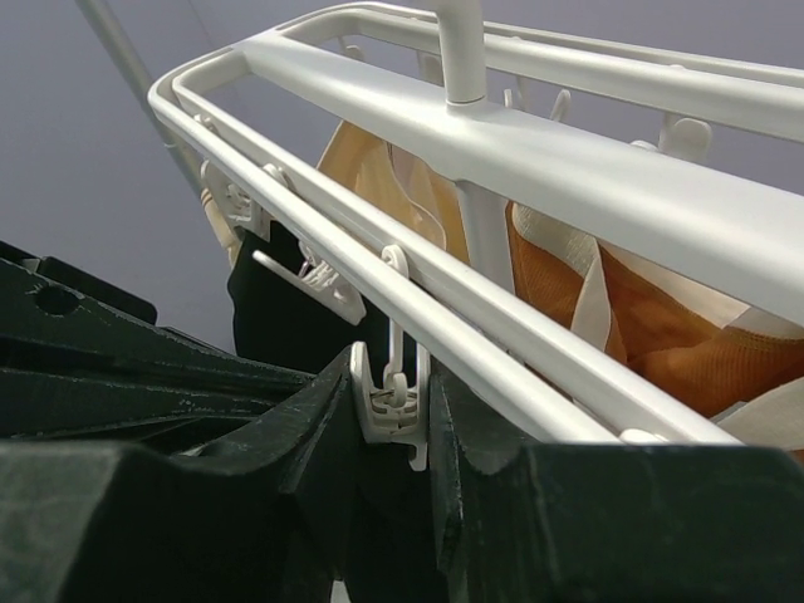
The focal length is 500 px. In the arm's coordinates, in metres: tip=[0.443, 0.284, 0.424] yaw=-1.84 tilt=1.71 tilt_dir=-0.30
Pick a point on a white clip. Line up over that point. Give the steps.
White clip: at (392, 411)
Spot straight below the gripper: (394, 360)
Gap right in the image ≈ -0.001 m
Gap up in the image ≈ -0.016 m
Image right, in the arm's axes = (cos(yaw), sin(yaw)) = (cos(-1.84), sin(-1.84)) = (-0.266, -0.964)
Image up, in the arm's axes = (-sin(yaw), cos(yaw)) = (0.964, -0.266)
Move = gap right × image right + gap up × image up = -0.001 × (-0.266, -0.964) + (-0.016) × (0.964, -0.266) = (-0.015, 0.005) m
New position = tip + move = (0.443, 0.284) + (-0.015, 0.005) = (0.428, 0.289) m
Length of the move = √((-0.015)² + 0.005²) = 0.016 m
Lined up already (within 0.02 m)? 0.016 < 0.02, so yes
